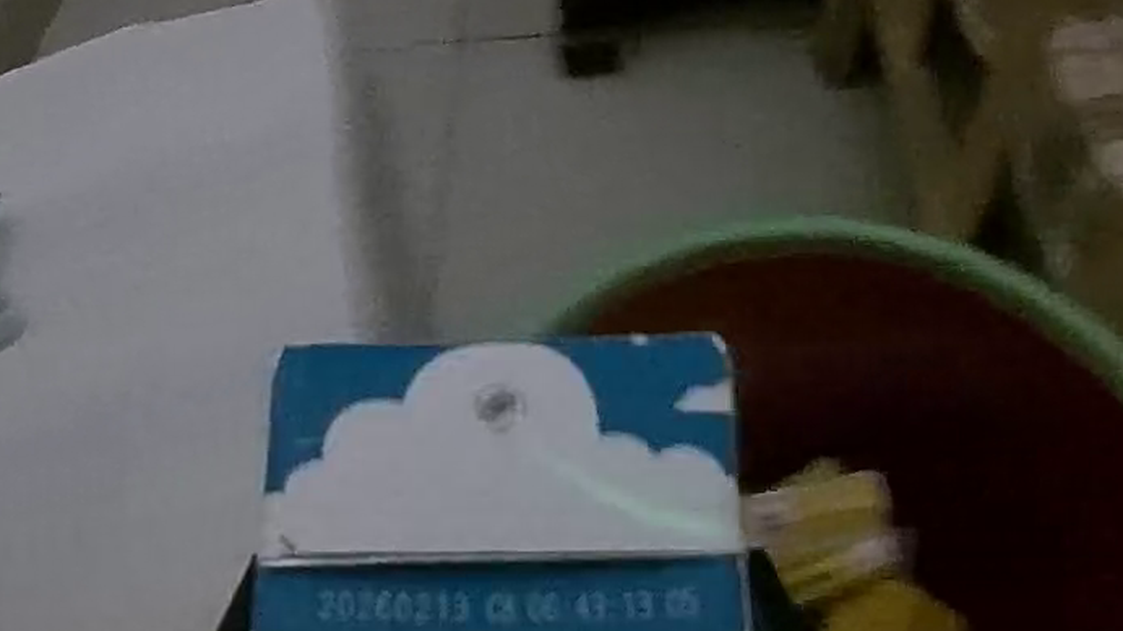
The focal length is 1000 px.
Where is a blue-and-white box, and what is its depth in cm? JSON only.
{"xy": [503, 539], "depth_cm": 9.2}
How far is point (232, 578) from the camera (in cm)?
29.3
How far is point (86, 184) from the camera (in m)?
0.39
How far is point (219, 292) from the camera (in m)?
0.35
